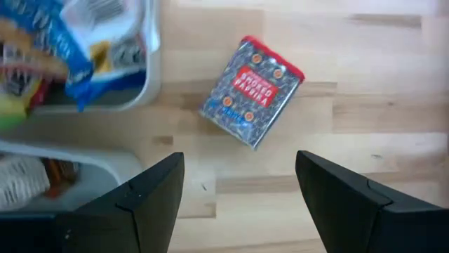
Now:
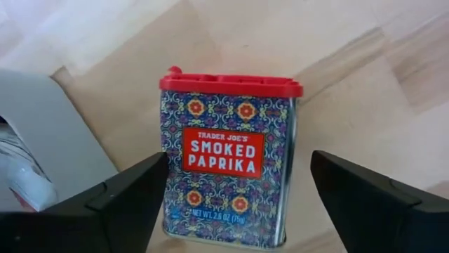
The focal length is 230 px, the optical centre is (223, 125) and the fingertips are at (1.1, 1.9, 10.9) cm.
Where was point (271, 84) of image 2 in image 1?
[295, 68]
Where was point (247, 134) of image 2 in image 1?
[272, 84]
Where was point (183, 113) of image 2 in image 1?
[248, 57]
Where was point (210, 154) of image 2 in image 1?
[248, 84]
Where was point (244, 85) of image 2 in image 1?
[285, 61]
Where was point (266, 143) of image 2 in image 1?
[278, 93]
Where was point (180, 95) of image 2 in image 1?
[253, 48]
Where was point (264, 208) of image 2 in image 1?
[259, 124]
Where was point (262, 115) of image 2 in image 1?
[283, 79]
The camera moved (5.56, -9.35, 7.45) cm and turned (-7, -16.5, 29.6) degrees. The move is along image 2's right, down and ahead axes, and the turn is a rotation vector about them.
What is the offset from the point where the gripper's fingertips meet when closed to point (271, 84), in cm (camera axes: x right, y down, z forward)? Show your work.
Match in image 1: (295, 68)
Lens distortion: small
Corrected for the turn = (295, 68) rotated by (7, 16.5, -29.6) degrees = (325, -24)
Disparity in y = -24 - 84 = -108 px
Pixels from centre = -24 - 125 = -149 px
Depth = (focal length * move down - pixels from centre * move ahead) / disparity = (230 * (-9.35) - (-149) * 7.45) / (-108) = (-2150.5 - (-1110.05)) / (-108) = -1040.45 / (-108) = 9.6 cm
Right of the camera = (x - centre x) * depth / focal length = (271 - 223) * 9.6 / 230 = 2.0 cm
Down from the camera = (y - centre y) * depth / focal length = (84 - 125) * 9.6 / 230 = -1.7 cm
From the fingertips = (right, down, depth) - fingertips = (2.0, -1.7, 9.6) - (1.1, 1.9, 10.9) = (0.9, -3.6, -1.3) cm
Between the fingers? no
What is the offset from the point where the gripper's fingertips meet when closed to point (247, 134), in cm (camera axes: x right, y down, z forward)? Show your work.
Match in image 1: (272, 84)
Lens distortion: small
Corrected for the turn = (272, 84) rotated by (7, 16.5, -29.6) degrees = (309, 10)
Disparity in y = 10 - 134 = -124 px
Pixels from centre = 10 - 125 = -115 px
Depth = (focal length * move down - pixels from centre * move ahead) / disparity = (230 * (-9.35) - (-115) * 7.45) / (-124) = (-2150.5 - (-856.75)) / (-124) = -1293.75 / (-124) = 10.4 cm
Right of the camera = (x - centre x) * depth / focal length = (247 - 223) * 10.4 / 230 = 1.1 cm
Down from the camera = (y - centre y) * depth / focal length = (134 - 125) * 10.4 / 230 = 0.4 cm
From the fingertips = (right, down, depth) - fingertips = (1.1, 0.4, 10.4) - (1.1, 1.9, 10.9) = (0.0, -1.5, -0.5) cm
Between the fingers? maybe
